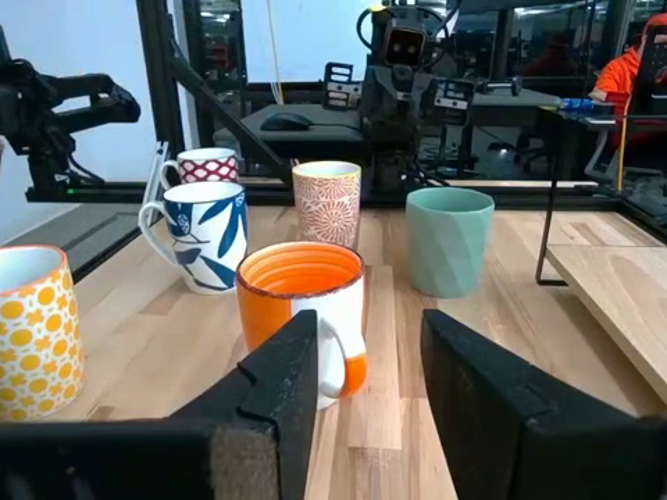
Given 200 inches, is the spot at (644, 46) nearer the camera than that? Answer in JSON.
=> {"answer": true}
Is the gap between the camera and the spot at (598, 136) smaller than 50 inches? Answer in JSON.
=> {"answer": false}
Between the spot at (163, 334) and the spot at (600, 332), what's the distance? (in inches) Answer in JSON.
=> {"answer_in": 15.8}
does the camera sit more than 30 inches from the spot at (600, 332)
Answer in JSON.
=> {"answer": false}
